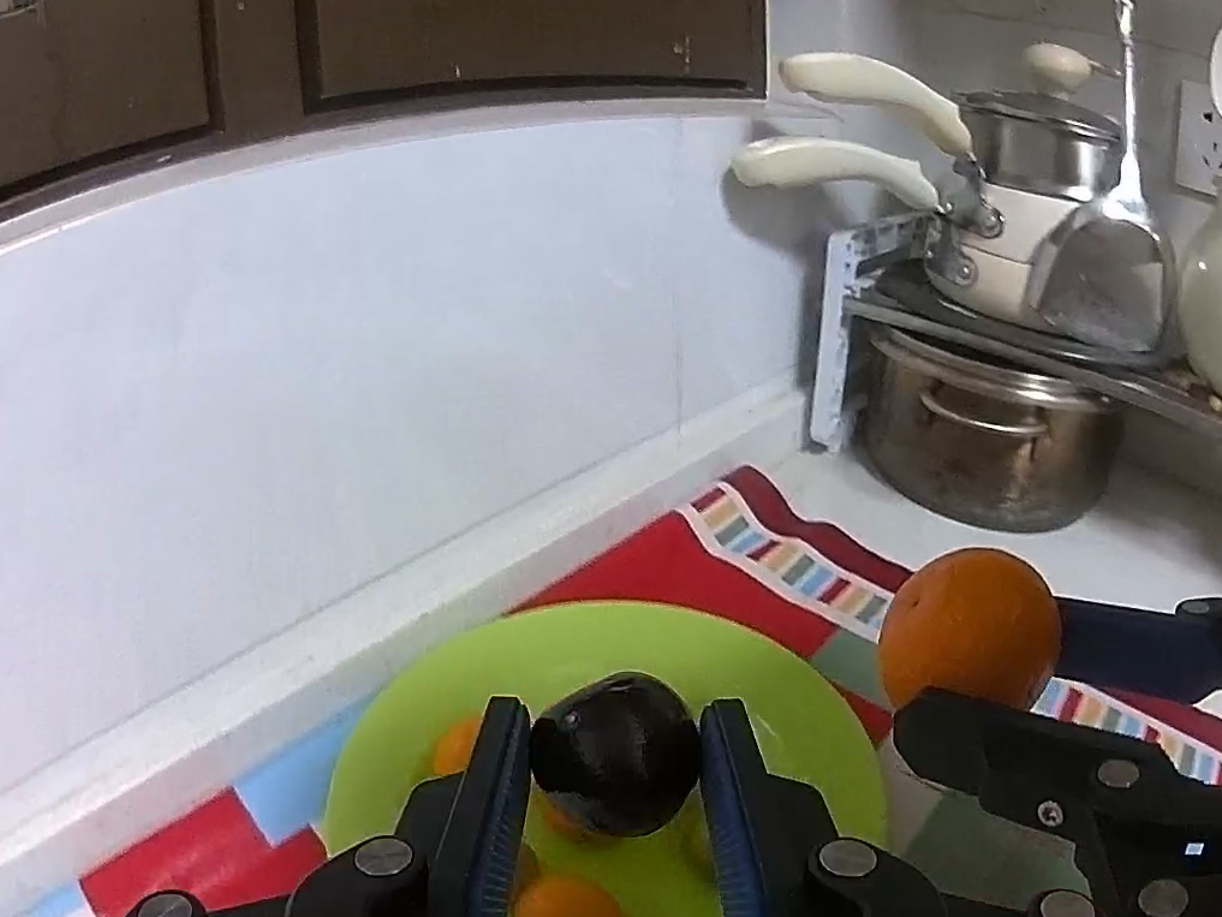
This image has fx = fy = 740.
Question: Viewing this photo the right way up, on which side of the orange seen at (972, 625) does the dark round fruit seen at (619, 755) appear: right or left?
Answer: left

Question: Looking at this photo directly, which side of the picture is the orange seen at (972, 625) on, left or right?
Answer: right

